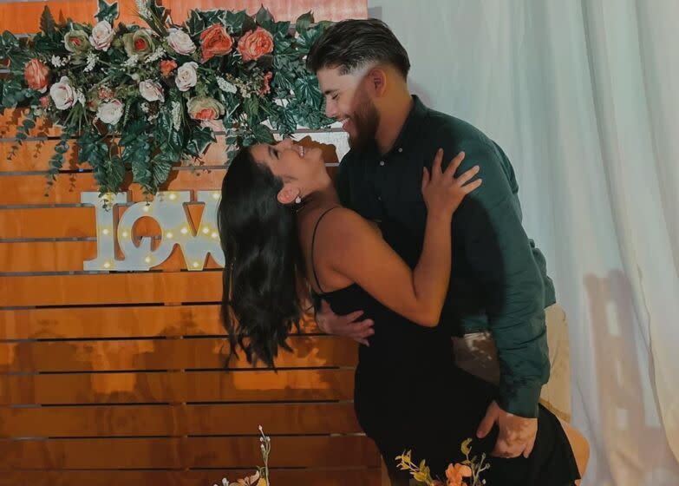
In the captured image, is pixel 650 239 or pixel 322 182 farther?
pixel 650 239

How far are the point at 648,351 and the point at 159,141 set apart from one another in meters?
2.19

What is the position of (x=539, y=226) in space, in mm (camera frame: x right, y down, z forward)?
(870, -70, 2893)

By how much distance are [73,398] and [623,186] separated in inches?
98.5

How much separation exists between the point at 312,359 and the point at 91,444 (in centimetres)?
106

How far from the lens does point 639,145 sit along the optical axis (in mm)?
2744

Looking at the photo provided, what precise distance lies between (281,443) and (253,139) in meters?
1.30

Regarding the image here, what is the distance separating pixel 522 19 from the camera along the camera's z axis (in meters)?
2.82

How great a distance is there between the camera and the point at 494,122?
2.86m

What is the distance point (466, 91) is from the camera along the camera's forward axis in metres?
2.87

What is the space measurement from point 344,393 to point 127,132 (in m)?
1.41

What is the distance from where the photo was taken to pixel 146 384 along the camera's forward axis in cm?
289

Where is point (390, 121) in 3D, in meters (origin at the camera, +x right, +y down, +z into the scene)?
(0.15, -0.34, 1.90)

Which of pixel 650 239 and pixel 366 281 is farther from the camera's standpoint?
pixel 650 239

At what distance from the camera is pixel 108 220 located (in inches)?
110

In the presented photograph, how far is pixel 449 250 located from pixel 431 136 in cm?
34

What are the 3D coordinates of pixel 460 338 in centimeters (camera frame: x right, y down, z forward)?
(36, 28, 196)

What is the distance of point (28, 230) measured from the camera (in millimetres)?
2869

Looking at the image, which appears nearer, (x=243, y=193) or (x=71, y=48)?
(x=243, y=193)

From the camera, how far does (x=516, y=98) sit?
2844 millimetres

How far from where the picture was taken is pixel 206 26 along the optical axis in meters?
2.62
